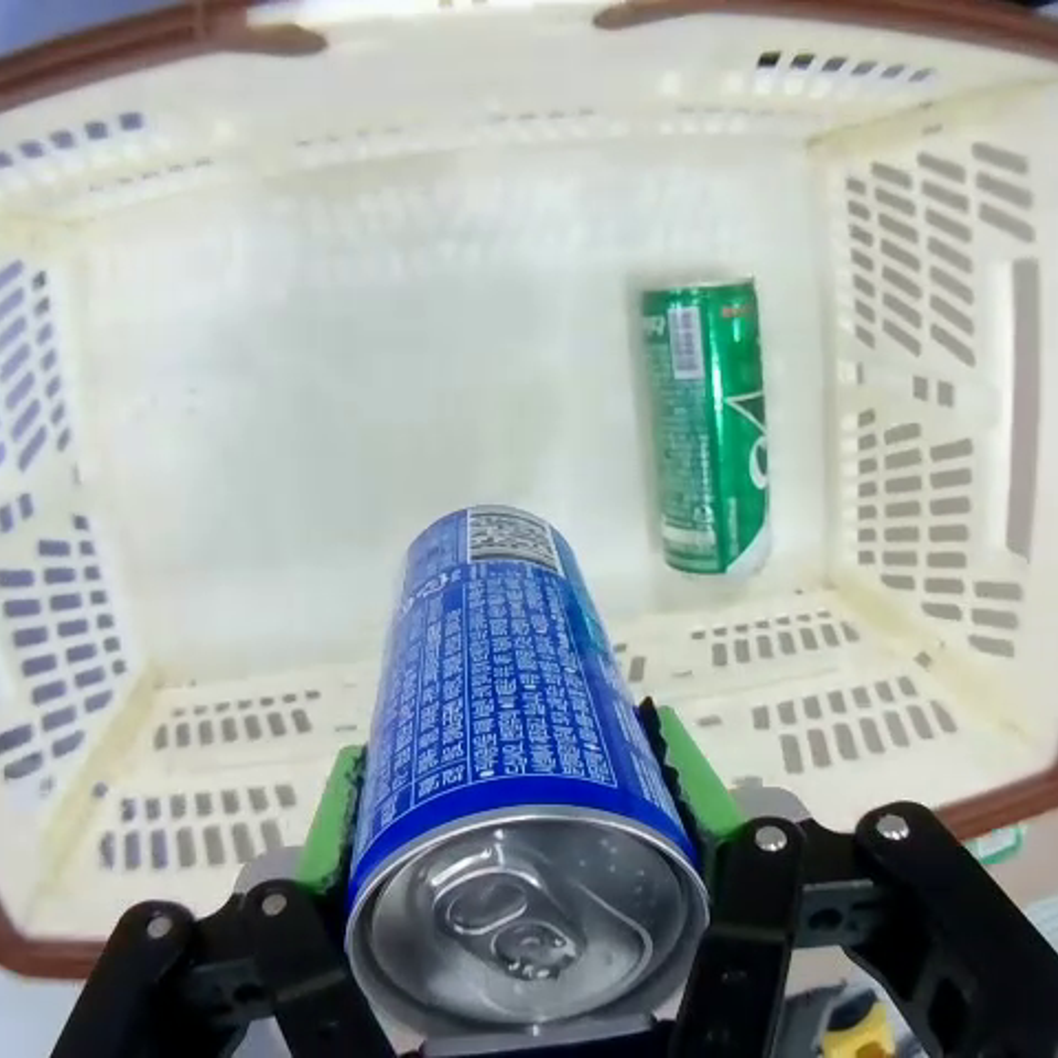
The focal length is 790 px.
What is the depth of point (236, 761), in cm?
30.6
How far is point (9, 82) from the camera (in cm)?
12.7
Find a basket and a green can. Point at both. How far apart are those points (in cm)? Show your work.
Basket: at (217, 292), depth: about 32.2 cm
Green can: at (702, 325), depth: about 31.2 cm
Gap across the image: about 21.4 cm
Depth gap = 32.2 - 31.2 = 1.0 cm
Straight-line distance = sqrt(gap across the image^2 + depth gap^2) = sqrt(21.4^2 + 1.0^2) = 21.4 cm
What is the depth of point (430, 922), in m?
0.10
